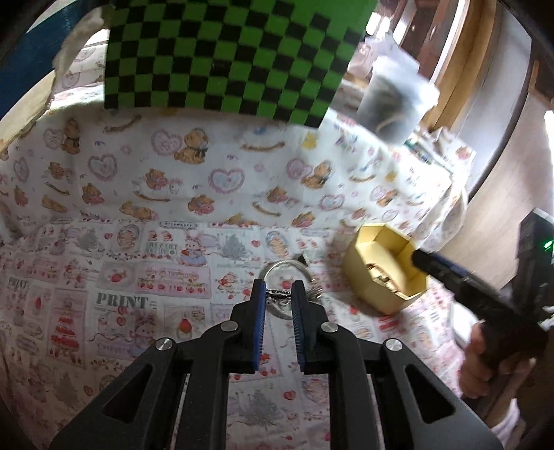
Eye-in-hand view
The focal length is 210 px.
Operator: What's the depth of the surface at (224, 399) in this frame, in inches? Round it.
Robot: Approximately 2in.
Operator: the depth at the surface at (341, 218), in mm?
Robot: Approximately 293mm.
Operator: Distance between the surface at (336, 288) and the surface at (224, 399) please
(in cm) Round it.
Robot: Approximately 21cm.
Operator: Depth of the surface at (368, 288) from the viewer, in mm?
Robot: Approximately 217mm.
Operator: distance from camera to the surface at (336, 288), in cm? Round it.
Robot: Approximately 23cm.
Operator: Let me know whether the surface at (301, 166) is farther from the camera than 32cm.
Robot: No.
